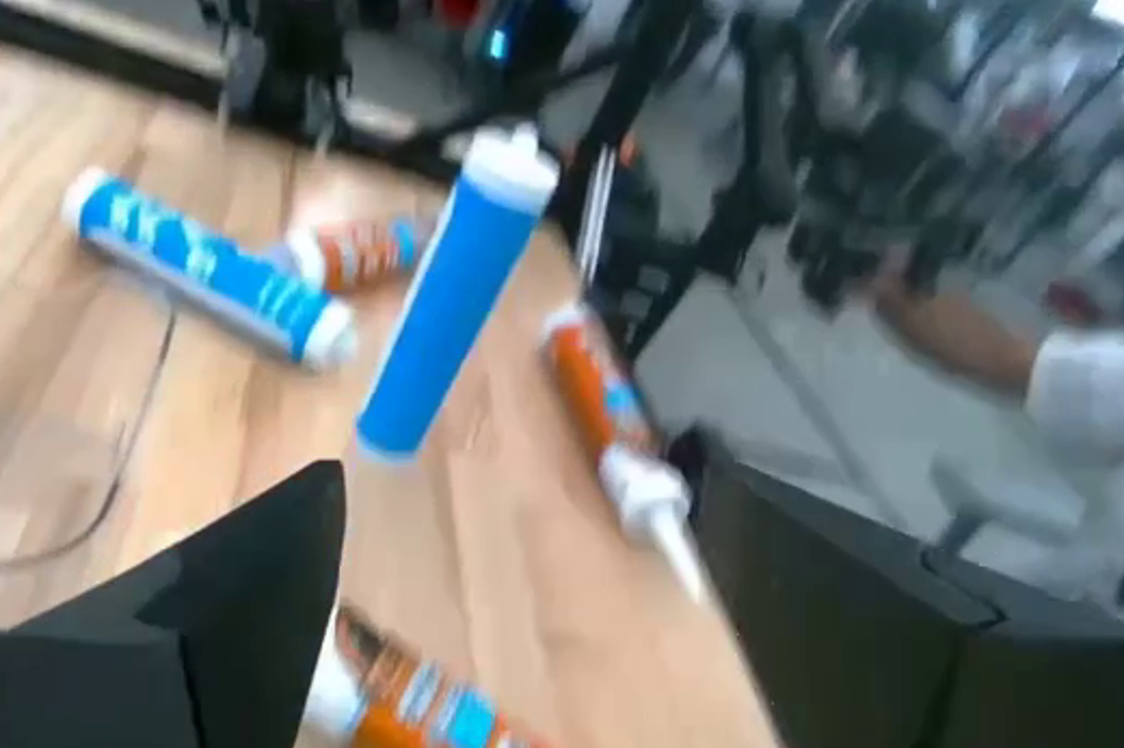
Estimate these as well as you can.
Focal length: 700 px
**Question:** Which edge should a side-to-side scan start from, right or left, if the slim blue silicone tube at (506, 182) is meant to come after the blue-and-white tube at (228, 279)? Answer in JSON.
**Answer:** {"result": "left"}

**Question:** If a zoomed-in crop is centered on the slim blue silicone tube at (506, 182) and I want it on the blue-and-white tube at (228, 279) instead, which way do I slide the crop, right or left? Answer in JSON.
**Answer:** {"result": "left"}

